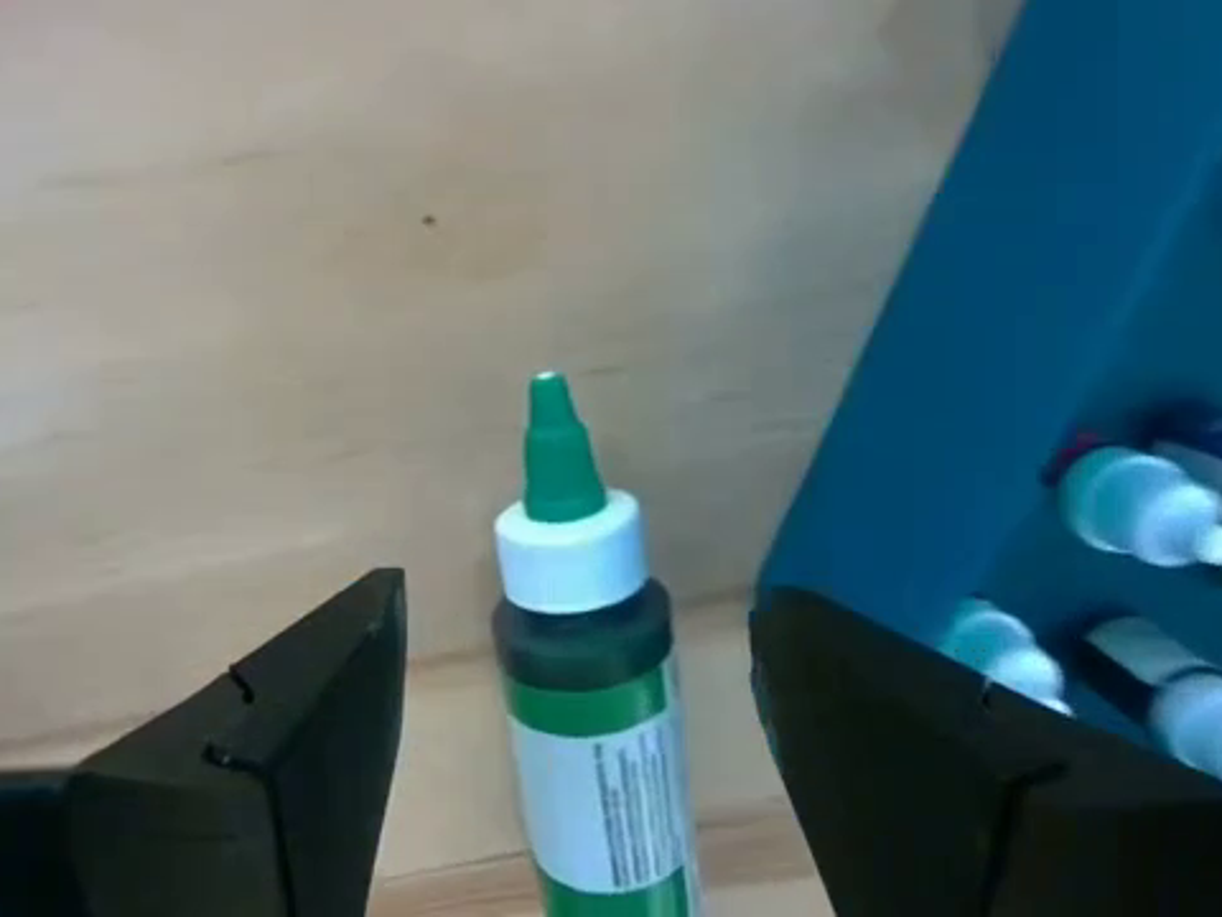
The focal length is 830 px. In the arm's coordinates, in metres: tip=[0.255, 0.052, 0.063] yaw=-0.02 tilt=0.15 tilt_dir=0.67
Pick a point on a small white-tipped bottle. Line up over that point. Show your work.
Small white-tipped bottle: pixel (1144, 513)
Where the gripper would land: (548, 523)
Gap right in the image: about 0.097 m
Gap up in the image: about 0.004 m
Image right, in the arm's axes = (cos(yaw), sin(yaw)) = (cos(-0.02), sin(-0.02)) = (1.000, -0.020)
Image up, in the arm's axes = (-sin(yaw), cos(yaw)) = (0.020, 1.000)
Move = gap right * image right + gap up * image up = 0.097 * (1.000, -0.020) + 0.004 * (0.020, 1.000) = (0.097, 0.002) m
Goal = tip + move = (0.255, 0.052) + (0.097, 0.002) = (0.352, 0.054) m
Distance to move = sqrt(0.097^2 + 0.002^2) = 0.097 m
Lined up to begin with (within 0.02 m)? 0.097 >= 0.02, so no
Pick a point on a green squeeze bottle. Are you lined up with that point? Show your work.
Green squeeze bottle: pixel (584, 612)
Where the gripper would land: (548, 523)
Gap right in the image: about 0.005 m
Gap up in the image: about -0.015 m
Image right, in the arm's axes = (cos(yaw), sin(yaw)) = (cos(-0.02), sin(-0.02)) = (1.000, -0.020)
Image up, in the arm's axes = (-sin(yaw), cos(yaw)) = (0.020, 1.000)
Move = gap right * image right + gap up * image up = 0.005 * (1.000, -0.020) + (-0.015) * (0.020, 1.000) = (0.005, -0.015) m
Goal = tip + move = (0.255, 0.052) + (0.005, -0.015) = (0.260, 0.037) m
Distance to move = sqrt(0.005^2 + (-0.015)^2) = 0.016 m
Lined up (within 0.02 m)? 0.016 < 0.02, so yes
